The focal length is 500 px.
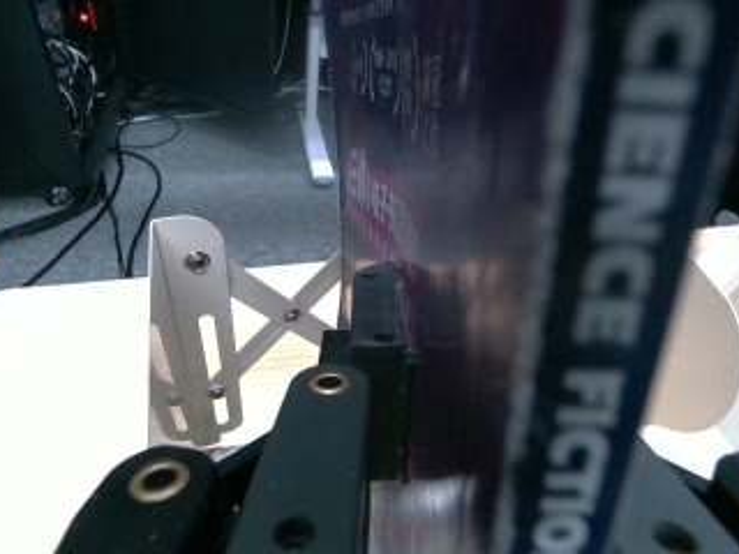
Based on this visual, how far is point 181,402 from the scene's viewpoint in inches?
9.30

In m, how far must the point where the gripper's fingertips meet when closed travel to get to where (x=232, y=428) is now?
0.210

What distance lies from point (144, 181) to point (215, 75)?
42.7cm

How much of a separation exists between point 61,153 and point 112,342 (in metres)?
1.172

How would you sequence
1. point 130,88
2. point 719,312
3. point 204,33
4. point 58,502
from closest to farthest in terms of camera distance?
point 719,312 < point 58,502 < point 204,33 < point 130,88

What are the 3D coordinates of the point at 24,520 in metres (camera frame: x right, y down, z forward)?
(-0.178, 0.126, 0.253)

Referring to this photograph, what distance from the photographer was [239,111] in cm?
165.1

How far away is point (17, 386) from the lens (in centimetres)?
30.3

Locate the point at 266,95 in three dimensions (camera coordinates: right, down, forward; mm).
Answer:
(-317, -560, 1538)

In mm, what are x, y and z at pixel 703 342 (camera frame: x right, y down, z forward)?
(151, 30, 227)

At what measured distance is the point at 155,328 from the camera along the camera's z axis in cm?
18.4

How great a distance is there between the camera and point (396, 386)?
0.086m

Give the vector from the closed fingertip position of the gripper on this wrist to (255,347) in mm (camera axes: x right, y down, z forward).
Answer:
(-65, 28, 131)

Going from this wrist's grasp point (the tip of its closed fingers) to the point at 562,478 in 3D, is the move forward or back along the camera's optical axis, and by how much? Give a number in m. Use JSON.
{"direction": "back", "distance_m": 0.068}

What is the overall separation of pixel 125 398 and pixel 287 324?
0.462 feet

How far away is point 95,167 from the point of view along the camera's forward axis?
4.476 ft

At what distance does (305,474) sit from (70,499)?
0.273 meters

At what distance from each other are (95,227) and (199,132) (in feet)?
1.794

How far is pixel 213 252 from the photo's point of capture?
19.5 cm

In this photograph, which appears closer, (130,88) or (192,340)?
(192,340)

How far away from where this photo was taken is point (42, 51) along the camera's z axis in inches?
43.01

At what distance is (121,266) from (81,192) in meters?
0.302

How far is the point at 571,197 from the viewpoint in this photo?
3.6 cm

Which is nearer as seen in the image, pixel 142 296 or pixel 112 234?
pixel 142 296

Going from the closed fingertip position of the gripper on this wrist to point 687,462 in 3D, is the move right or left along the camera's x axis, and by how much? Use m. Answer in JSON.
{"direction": "right", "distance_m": 0.196}

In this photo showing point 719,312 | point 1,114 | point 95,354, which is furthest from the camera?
point 1,114

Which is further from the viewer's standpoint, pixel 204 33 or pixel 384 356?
pixel 204 33
